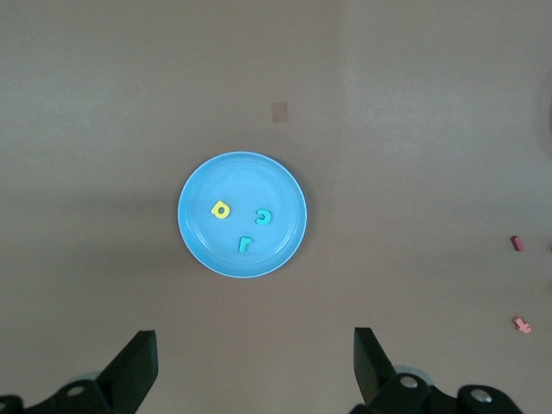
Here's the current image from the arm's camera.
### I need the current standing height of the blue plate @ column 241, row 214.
It stands 20 mm high.

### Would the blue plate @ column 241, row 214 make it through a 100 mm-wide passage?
No

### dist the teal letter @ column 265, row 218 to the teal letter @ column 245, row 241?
That's roughly 49 mm.

